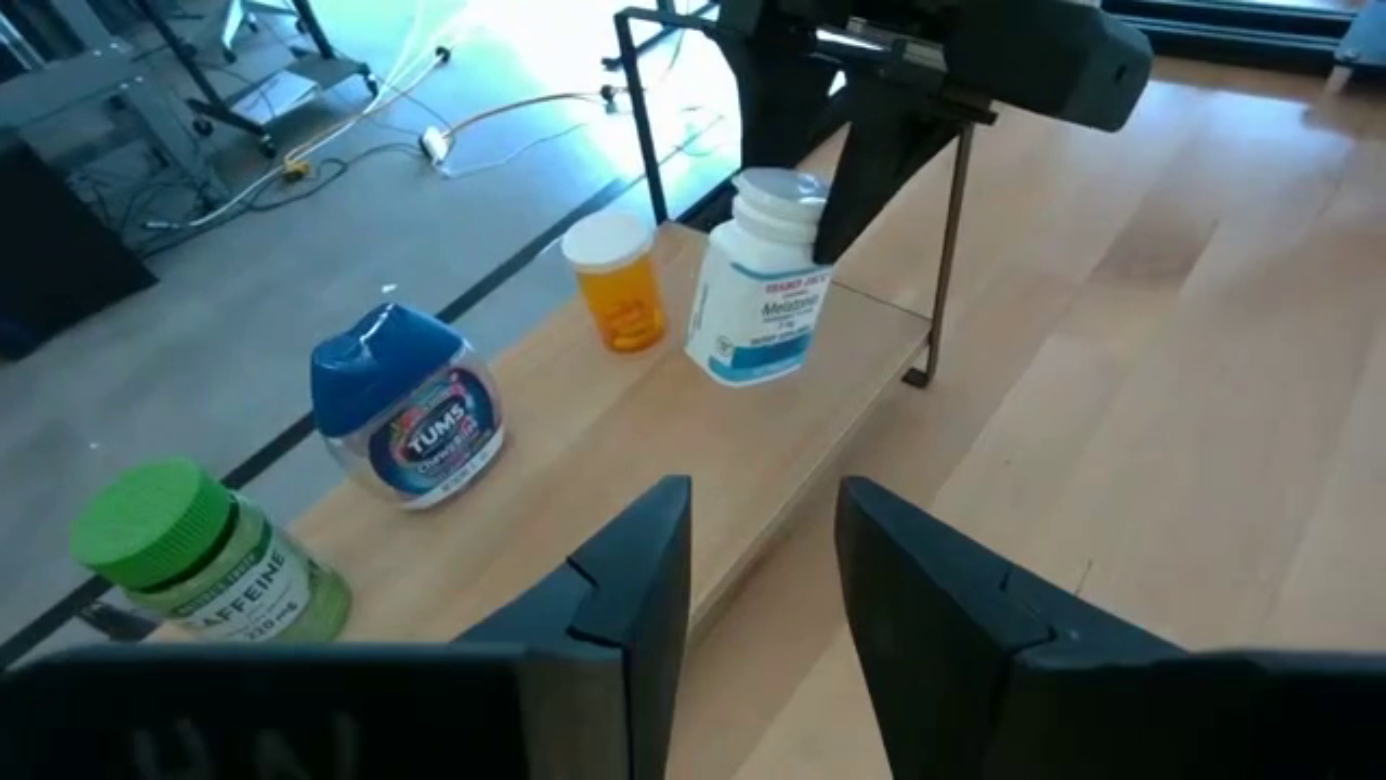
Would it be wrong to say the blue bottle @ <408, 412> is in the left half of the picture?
no
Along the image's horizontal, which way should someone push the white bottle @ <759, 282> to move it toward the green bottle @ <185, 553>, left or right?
left
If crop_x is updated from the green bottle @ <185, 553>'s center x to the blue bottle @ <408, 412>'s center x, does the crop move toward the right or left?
right
